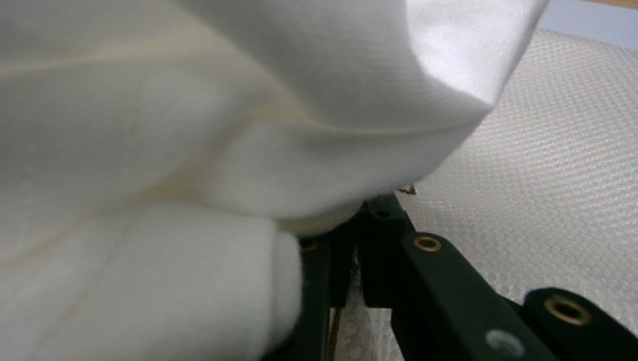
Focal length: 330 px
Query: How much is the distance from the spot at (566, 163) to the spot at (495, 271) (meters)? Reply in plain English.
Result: A straight line from the spot at (566, 163) to the spot at (495, 271) would be 0.087 m long.
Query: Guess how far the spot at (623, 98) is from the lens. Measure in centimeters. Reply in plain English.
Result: Looking through the camera, the spot at (623, 98) is about 19.6 cm away.
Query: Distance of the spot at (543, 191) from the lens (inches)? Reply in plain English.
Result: From where the picture was taken, the spot at (543, 191) is about 6.5 in away.
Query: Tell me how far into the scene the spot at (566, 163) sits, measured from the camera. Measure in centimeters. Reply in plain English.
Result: The spot at (566, 163) lies at roughly 17.5 cm from the camera.
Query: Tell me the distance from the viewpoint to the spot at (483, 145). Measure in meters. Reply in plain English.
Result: From the lens, the spot at (483, 145) is about 0.189 m away.
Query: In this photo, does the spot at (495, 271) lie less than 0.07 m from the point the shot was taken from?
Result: No
